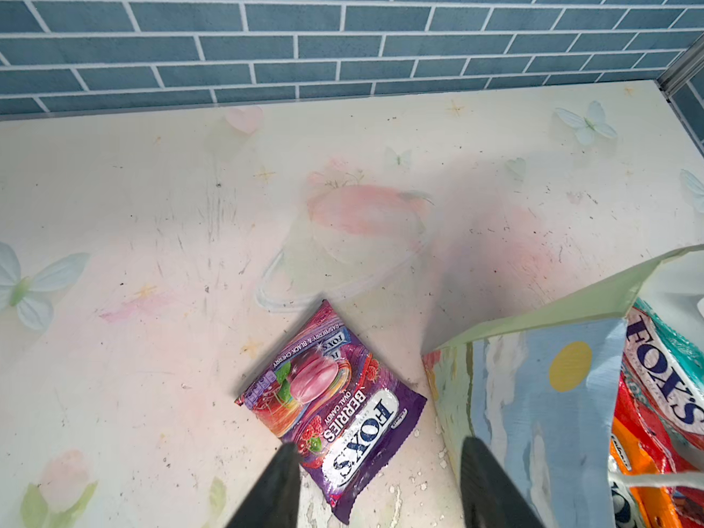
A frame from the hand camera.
**Question:** If a photographer sorted just the orange pack near (656,513) and the purple pack near (330,400) into near and far layers, would the purple pack near (330,400) go in the foreground or the background?
**Answer:** The background

**Question:** If the camera moved only as far as the orange pack near (656,513) is away, would it still fall short of the purple pack near (330,400)?
**Answer:** Yes

**Question:** Which one, the purple pack near (330,400) or the teal pack near (674,376), is not the rightmost of the two?
**Answer:** The purple pack

**Question:** A puck slides from the teal pack near (674,376) horizontally toward the right border of the image. Will it go over the image's central vertical line?
**Answer:** No

